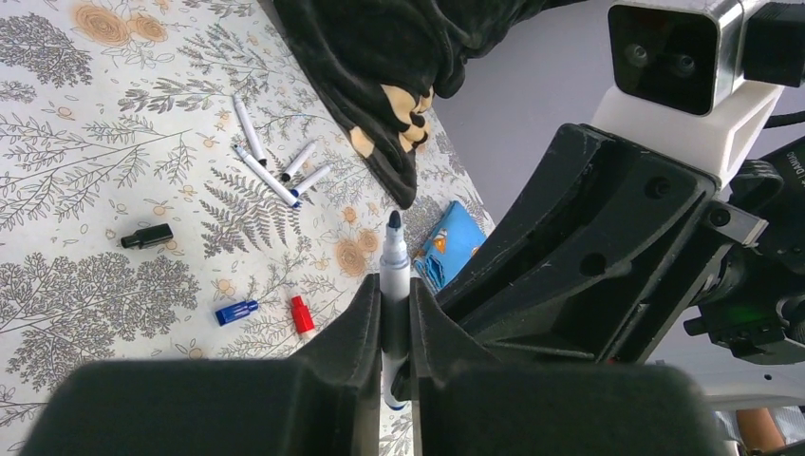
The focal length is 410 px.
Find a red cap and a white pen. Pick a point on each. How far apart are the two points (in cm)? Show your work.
Red cap: pixel (300, 313), depth ≈ 38.2 cm
White pen: pixel (255, 146), depth ≈ 41.8 cm
Gap across the image ≈ 17.3 cm
Depth gap = 41.8 - 38.2 = 3.6 cm
Straight-line distance = √(gap across the image² + depth gap²) = √(17.3² + 3.6²) = 17.7 cm
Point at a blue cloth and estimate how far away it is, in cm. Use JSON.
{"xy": [457, 237], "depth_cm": 60.8}
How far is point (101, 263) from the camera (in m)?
0.288
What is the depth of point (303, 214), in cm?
44.1
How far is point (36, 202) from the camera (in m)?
0.274
